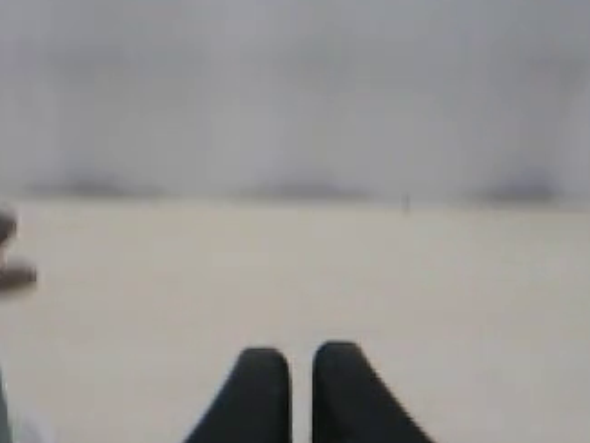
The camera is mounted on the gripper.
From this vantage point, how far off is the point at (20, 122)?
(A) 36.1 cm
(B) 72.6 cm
(B) 72.6 cm
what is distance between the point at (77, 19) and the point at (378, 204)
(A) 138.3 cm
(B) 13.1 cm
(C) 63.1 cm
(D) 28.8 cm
(D) 28.8 cm
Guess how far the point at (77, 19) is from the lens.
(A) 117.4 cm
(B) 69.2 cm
(B) 69.2 cm
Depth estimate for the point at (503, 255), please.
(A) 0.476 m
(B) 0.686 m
(B) 0.686 m
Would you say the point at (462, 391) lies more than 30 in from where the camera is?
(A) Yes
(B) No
(B) No
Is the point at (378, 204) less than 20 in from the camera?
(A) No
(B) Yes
(A) No
